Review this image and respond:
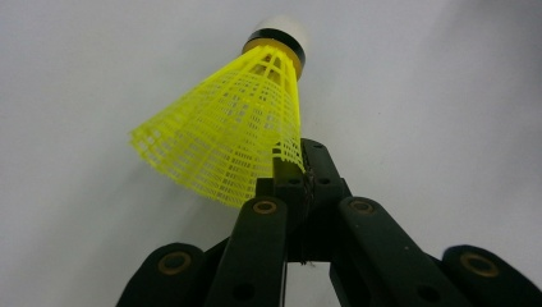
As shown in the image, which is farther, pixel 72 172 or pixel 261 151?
pixel 72 172

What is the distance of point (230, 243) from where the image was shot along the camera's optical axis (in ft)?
0.201

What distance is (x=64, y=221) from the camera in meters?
0.134

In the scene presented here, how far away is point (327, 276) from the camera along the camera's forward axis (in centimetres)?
13.0

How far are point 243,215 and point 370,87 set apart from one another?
4.29 inches

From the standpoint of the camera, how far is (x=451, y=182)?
13.9cm

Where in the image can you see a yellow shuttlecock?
[235,134]

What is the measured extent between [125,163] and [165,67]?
5.5 cm

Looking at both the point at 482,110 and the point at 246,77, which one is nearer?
the point at 246,77

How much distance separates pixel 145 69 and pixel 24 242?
102mm

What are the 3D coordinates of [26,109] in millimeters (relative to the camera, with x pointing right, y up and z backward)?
(-129, 23, -144)

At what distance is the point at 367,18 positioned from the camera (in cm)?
15.4

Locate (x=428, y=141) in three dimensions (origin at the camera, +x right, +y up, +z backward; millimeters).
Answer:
(81, 6, -142)

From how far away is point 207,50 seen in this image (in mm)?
151

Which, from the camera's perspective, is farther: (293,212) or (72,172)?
(72,172)

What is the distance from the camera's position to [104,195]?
137mm

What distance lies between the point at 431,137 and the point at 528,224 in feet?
0.203

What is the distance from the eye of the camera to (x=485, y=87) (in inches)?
5.81
